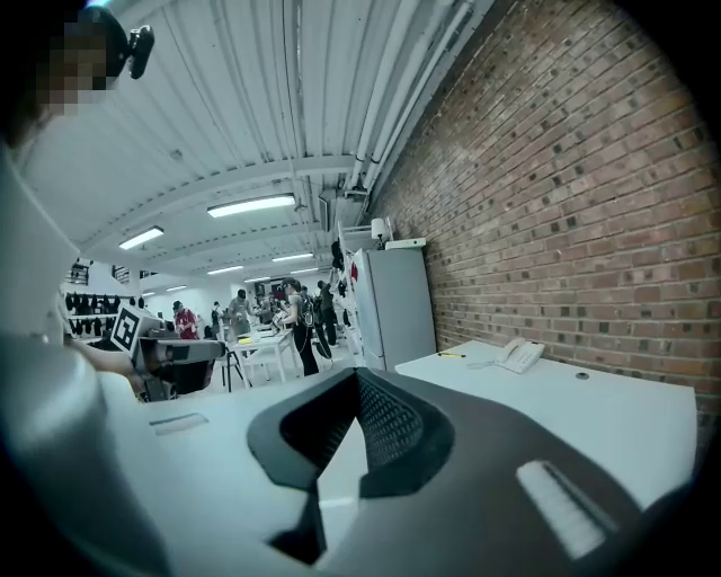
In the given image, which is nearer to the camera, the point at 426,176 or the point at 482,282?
the point at 482,282

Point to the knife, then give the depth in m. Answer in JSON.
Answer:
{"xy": [450, 355], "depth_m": 0.909}

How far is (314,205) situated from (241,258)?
7.894 feet

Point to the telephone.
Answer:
[518, 356]

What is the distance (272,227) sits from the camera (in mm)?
3412

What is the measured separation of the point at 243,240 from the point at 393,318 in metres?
3.759

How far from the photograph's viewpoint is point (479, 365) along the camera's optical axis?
69.1cm

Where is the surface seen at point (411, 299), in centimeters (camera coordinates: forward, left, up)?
(136.2, -41.8, -9.8)

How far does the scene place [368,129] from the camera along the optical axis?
1132 millimetres

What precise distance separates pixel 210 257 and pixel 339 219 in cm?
353.3

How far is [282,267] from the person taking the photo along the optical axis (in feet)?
12.494

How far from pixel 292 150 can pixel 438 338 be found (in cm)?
255.3

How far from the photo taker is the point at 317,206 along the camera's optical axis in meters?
2.974

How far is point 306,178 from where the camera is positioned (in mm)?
2140

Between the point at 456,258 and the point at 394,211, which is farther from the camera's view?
the point at 394,211

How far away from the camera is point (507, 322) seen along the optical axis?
76.6cm

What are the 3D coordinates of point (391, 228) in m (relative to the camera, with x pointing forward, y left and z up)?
(2.047, -0.383, 0.739)

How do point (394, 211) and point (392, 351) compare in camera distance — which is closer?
point (392, 351)

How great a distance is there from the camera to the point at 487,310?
35.70 inches
